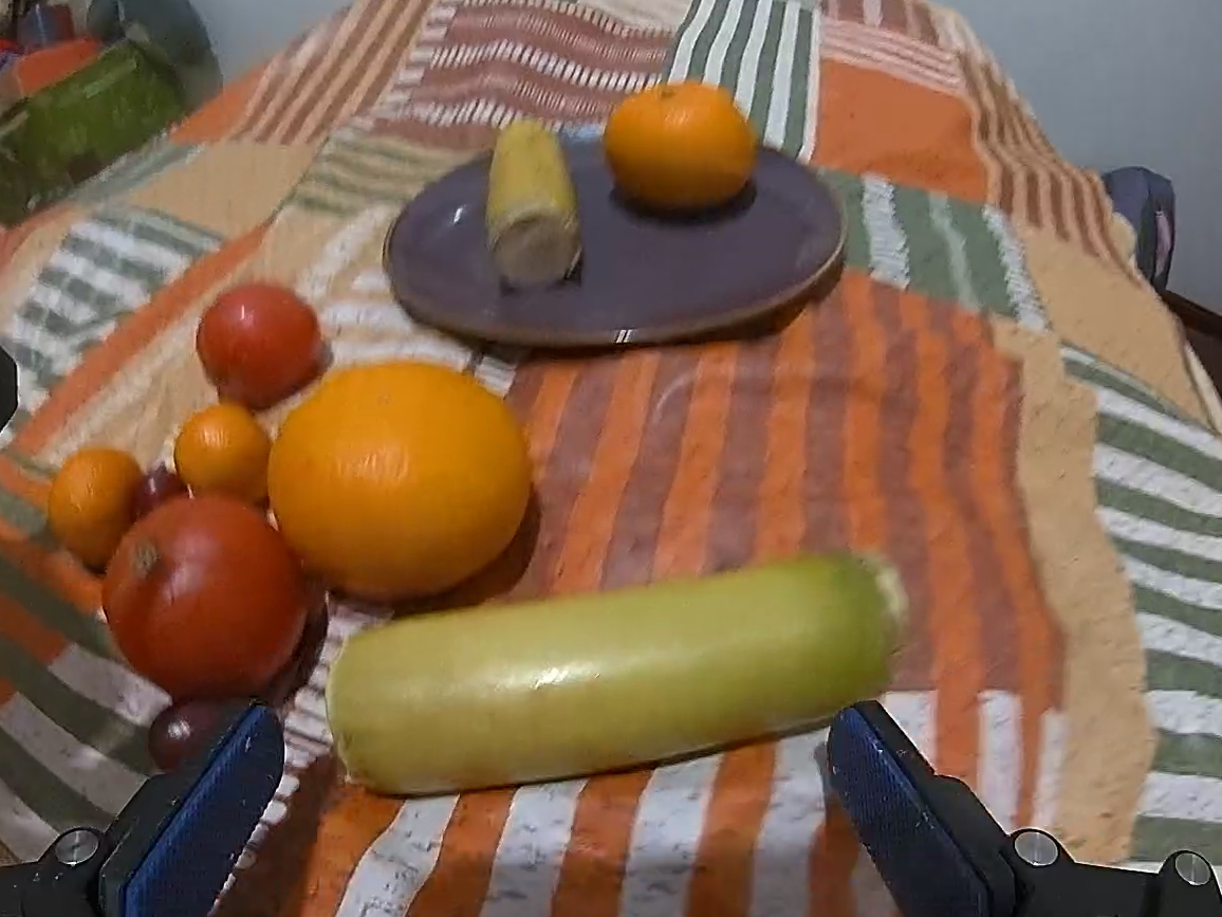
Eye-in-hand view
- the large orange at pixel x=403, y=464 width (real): 6.0 cm
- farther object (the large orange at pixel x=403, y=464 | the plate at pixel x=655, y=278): The plate
